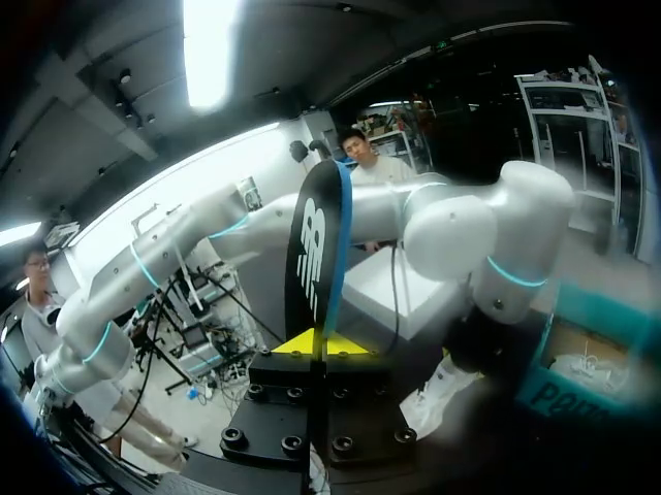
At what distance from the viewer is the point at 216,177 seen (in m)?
4.123

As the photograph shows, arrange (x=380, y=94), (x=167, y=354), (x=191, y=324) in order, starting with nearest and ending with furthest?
1. (x=191, y=324)
2. (x=167, y=354)
3. (x=380, y=94)

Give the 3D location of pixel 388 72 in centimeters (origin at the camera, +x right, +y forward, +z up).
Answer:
(117.3, 282.7, 319.6)

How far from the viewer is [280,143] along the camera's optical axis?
4538mm

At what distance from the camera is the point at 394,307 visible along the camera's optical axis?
60.1 centimetres

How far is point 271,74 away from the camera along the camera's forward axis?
3.092m

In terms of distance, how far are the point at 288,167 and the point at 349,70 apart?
2.575 meters

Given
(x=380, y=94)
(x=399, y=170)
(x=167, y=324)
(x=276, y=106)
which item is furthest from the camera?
(x=276, y=106)

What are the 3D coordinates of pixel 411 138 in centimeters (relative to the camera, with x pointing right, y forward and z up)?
(137.7, 290.2, 174.7)

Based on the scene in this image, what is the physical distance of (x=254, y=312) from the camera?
1040 millimetres

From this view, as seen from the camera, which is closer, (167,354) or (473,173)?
(167,354)

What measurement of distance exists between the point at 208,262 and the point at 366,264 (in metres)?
4.346

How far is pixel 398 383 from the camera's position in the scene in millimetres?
471

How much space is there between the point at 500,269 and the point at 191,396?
91.99 inches

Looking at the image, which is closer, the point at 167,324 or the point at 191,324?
the point at 191,324

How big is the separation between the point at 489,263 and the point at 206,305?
2.523m

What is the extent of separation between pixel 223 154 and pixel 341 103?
10.141 ft

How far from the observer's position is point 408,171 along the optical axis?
1426mm

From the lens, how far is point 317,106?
4529 millimetres

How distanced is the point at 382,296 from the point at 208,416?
1767 millimetres

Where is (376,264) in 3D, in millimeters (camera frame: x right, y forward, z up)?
(213, 866, -58)

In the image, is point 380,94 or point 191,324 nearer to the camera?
point 191,324

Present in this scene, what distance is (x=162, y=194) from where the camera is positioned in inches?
143.85
